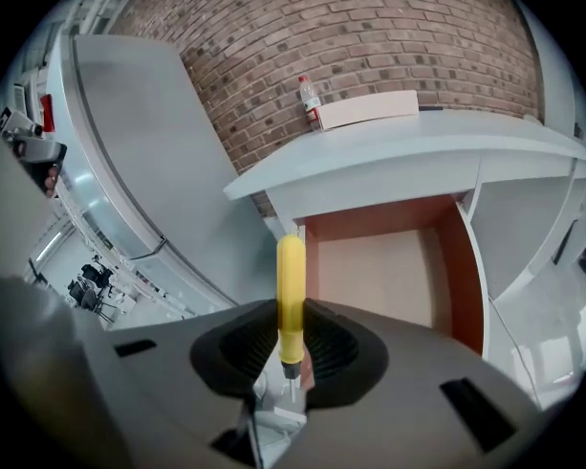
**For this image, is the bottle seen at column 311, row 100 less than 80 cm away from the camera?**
yes

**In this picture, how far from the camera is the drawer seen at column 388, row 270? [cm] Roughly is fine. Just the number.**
27

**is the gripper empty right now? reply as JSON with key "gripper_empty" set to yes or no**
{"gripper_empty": "no"}

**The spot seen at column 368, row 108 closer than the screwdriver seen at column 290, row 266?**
no

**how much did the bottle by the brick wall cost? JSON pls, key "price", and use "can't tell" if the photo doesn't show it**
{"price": "can't tell"}

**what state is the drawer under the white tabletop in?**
pulled open

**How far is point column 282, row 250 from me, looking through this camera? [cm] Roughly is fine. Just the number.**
10

